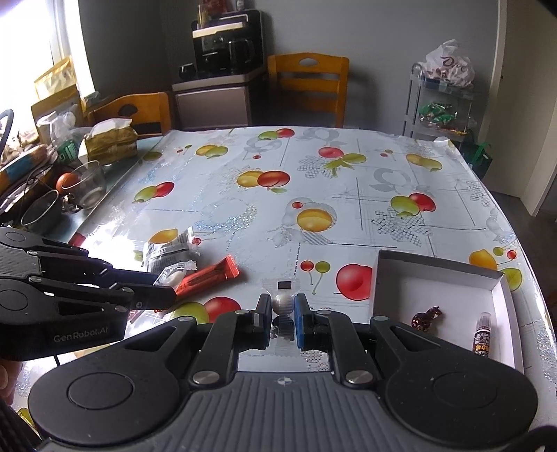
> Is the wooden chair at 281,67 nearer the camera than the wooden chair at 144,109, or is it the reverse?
the wooden chair at 144,109
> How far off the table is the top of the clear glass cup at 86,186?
8.3 centimeters
